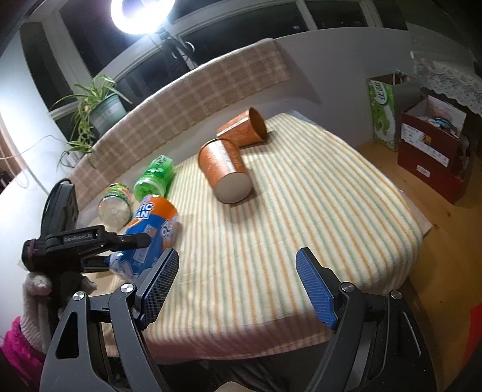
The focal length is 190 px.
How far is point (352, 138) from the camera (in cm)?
52.3
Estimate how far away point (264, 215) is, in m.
0.211
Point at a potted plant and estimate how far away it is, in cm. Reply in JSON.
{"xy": [101, 109], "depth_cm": 42.5}
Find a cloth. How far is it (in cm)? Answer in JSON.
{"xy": [238, 301], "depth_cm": 15.0}
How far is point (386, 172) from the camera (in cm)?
41.6
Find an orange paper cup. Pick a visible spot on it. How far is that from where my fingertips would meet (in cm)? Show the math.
Where the fingertips would meet: at (239, 251), depth ≈ 12.9 cm
Orange paper cup: at (220, 161), depth ≈ 22.7 cm
Ahead = object depth - fingertip depth = 22.7 - 12.9 = 9.8 cm
Right of the fingertips ≈ -2.3 cm
Down from the fingertips ≈ -8.6 cm
Straight-line distance = √(ahead² + right² + down²) = √(9.8² + (-2.3)² + (-8.6)²) = 13.2 cm
